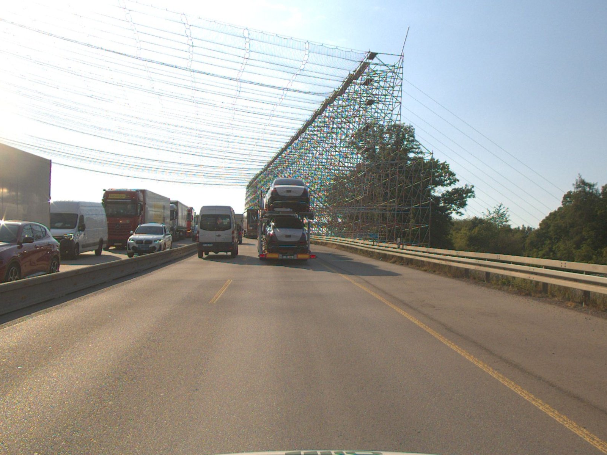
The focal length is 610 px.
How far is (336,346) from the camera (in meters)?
8.20

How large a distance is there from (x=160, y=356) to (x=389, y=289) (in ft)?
31.0

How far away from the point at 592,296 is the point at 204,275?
11.8m

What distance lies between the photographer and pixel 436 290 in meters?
15.7

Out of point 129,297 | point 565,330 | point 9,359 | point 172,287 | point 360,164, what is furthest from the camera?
point 360,164

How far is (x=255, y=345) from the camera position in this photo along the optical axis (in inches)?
321

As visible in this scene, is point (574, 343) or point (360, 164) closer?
point (574, 343)

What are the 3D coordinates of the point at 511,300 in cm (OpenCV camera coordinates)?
(462, 154, 1363)

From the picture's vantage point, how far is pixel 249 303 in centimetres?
1255

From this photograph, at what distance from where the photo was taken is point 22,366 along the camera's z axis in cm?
671

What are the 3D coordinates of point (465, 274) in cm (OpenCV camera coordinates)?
(560, 155, 2125)

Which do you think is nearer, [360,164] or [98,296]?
[98,296]

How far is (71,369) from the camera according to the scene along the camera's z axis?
21.3 feet

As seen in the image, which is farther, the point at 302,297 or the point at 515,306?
the point at 302,297

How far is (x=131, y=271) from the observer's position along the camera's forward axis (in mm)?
19732

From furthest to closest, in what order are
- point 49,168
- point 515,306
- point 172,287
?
1. point 49,168
2. point 172,287
3. point 515,306

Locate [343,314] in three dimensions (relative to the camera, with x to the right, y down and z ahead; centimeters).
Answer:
(72, 151, 1118)

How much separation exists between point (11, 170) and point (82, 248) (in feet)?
30.7

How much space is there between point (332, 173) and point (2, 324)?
61.9 m

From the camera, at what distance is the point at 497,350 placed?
313 inches

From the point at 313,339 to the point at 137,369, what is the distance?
279 cm

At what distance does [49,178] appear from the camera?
2384cm

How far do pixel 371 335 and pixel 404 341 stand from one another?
0.62 m
